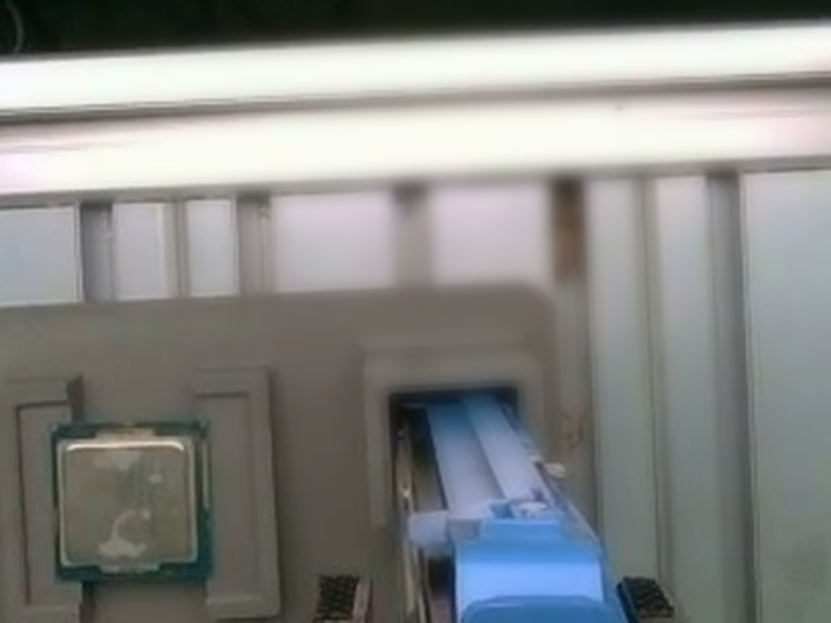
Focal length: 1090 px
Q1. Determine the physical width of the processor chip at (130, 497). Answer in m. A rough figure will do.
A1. 0.04 metres.

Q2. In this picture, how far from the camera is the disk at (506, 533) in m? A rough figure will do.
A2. 0.14 metres.

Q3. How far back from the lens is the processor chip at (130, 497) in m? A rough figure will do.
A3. 0.25 metres.

